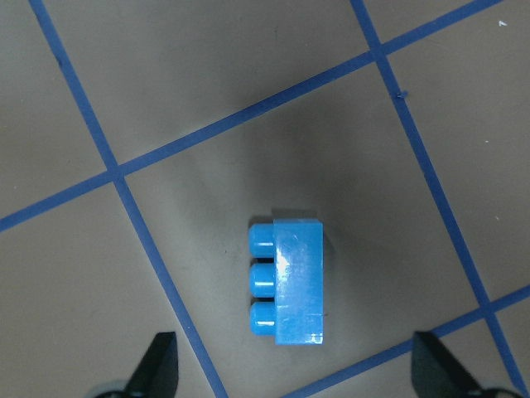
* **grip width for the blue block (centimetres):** 5.7
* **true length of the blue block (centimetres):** 9.7
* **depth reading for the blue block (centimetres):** 29.5
